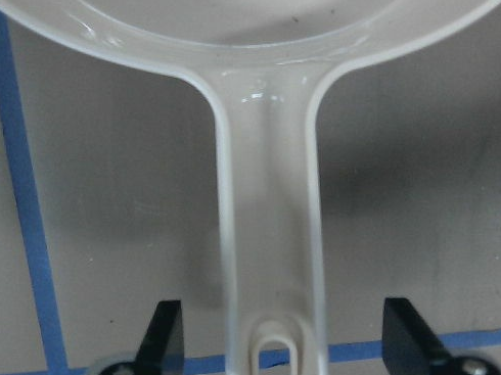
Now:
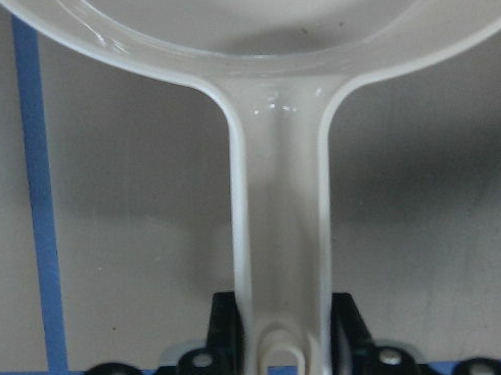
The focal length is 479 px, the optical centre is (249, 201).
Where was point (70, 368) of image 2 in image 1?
[69, 365]
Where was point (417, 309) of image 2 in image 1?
[424, 279]
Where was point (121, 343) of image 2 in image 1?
[120, 336]
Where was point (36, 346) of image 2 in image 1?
[33, 345]
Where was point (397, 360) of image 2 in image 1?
on the gripper
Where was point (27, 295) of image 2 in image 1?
[19, 293]
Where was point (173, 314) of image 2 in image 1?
hidden
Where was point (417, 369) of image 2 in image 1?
on the gripper
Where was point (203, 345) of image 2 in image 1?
on the gripper
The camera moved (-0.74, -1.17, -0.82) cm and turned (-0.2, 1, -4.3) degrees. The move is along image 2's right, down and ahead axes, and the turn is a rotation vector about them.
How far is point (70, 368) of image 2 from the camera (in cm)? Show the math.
Match in image 1: (69, 365)
Lens distortion: small
With the camera's turn undone = (69, 365) rotated by (0.2, -1, 4.3) degrees = (48, 350)
Shift in x = 48 − 70 = -22 px
Pixels from centre = 48 − 249 = -201 px
Depth = (focal length × move right − pixels from centre × move ahead) / shift = (479 × (-0.74) − (-201) × (-0.82)) / (-22) = (-354.46 − 164.82) / (-22) = -519.28 / (-22) = 23.6 cm
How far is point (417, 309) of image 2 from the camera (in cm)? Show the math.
Match in image 1: (424, 279)
Lens distortion: small
With the camera's turn undone = (424, 279) rotated by (0.2, -1, 4.3) degrees = (408, 289)
Shift in y = 289 − 309 = -20 px
Pixels from centre = 289 − 201 = 88 px
Depth = (focal length × move down − pixels from centre × move ahead) / shift = (479 × (-1.17) − 88 × (-0.82)) / (-20) = (-560.43 − (-72.16)) / (-20) = -488.27 / (-20) = 24.4 cm
